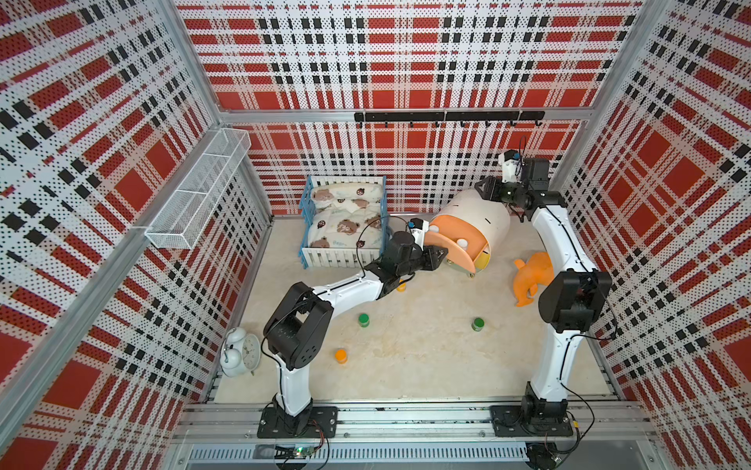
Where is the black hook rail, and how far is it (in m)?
(360, 118), 0.897 m
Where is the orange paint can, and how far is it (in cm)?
(341, 357), 83.2 cm
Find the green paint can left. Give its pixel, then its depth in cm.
(363, 319), 90.2 cm
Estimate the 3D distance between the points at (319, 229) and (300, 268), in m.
0.159
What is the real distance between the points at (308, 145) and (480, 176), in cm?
67.1
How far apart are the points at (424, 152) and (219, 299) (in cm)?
87.2
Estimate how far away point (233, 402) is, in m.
0.792
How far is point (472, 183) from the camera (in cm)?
117.3
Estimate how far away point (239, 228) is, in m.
1.073
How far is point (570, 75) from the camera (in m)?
0.845
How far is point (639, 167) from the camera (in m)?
0.775
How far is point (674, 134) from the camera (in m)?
0.677
